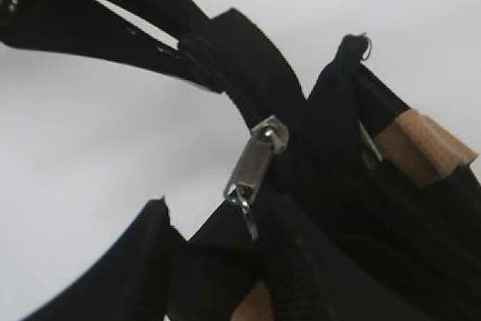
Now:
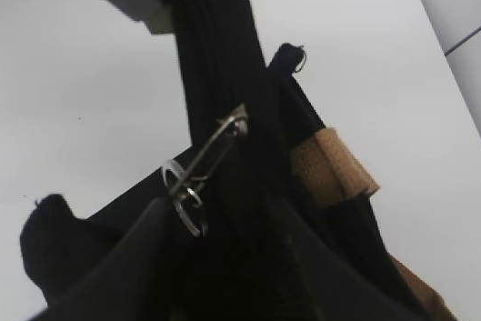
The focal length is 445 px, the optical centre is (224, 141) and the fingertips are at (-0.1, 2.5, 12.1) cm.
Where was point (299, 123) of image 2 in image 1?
[378, 109]
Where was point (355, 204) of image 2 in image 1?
[451, 181]
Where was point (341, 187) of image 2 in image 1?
[433, 168]
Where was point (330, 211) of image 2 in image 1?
[428, 190]
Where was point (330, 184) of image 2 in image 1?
[422, 165]
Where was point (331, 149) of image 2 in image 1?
[414, 132]
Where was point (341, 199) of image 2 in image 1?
[436, 179]
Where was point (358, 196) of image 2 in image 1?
[454, 173]
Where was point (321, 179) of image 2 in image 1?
[413, 161]
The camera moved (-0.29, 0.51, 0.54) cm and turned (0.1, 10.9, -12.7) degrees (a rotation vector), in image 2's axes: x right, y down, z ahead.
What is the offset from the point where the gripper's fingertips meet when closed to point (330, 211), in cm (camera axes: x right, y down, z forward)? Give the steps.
In image 1: (428, 190)
Lens distortion: small
With the camera's turn undone = (428, 190) rotated by (-0.1, -10.9, 12.7) degrees = (319, 220)
Disparity in x = 319 - 330 = -11 px
Pixels from centre = 319 - 224 = 95 px
Depth = (focal length × move right - pixels from centre × move ahead) / disparity = (445 × (-0.29) - 95 × 0.54) / (-11) = (-129.05 - 51.3) / (-11) = -180.35 / (-11) = 16.4 cm
Right of the camera = (x - centre x) × depth / focal length = (330 - 224) × 16.4 / 445 = 3.9 cm
Down from the camera = (y - centre y) × depth / focal length = (211 - 141) × 16.4 / 445 = 2.6 cm
Offset = (right, down, depth) - fingertips = (3.9, 2.6, 16.4) - (-0.1, 2.5, 12.1) = (4.0, 0.1, 4.3) cm
If I closed now, would that point be between the fingertips? no
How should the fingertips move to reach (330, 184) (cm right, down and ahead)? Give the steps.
In image 1: (422, 165)
Lens distortion: small
With the camera's turn undone = (422, 165) rotated by (-0.1, -10.9, 12.7) degrees = (319, 196)
Disparity in y = 196 - 184 = 12 px
Pixels from centre = 196 - 141 = 55 px
Depth = (focal length × move down - pixels from centre × move ahead) / disparity = (445 × 0.51 - 55 × 0.54) / 12 = (226.95 - 29.7) / 12 = 197.25 / 12 = 16.4 cm
Right of the camera = (x - centre x) × depth / focal length = (330 - 224) × 16.4 / 445 = 3.9 cm
Down from the camera = (y - centre y) × depth / focal length = (184 - 141) × 16.4 / 445 = 1.6 cm
Offset = (right, down, depth) - fingertips = (3.9, 1.6, 16.4) - (-0.1, 2.5, 12.1) = (4.0, -0.9, 4.3) cm
If I closed now, would that point be between the fingertips? no
